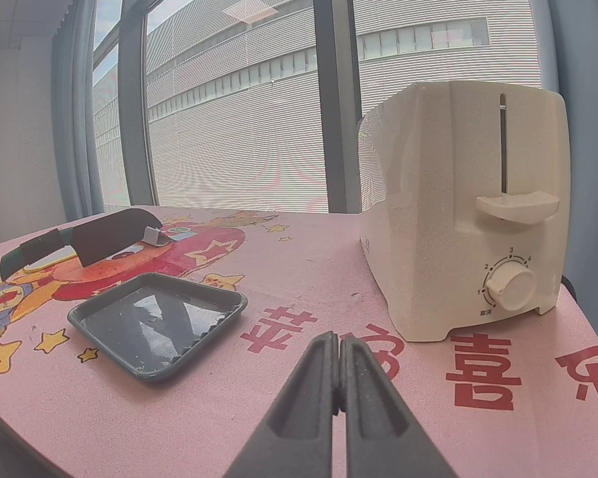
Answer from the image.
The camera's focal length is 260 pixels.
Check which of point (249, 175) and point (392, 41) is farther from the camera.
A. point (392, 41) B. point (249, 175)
B.
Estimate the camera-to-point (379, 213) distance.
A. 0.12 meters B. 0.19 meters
B.
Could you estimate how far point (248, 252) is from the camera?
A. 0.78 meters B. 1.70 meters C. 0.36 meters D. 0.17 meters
C.
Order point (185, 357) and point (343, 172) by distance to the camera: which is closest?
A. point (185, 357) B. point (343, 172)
A.
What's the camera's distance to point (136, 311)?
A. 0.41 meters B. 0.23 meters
B.
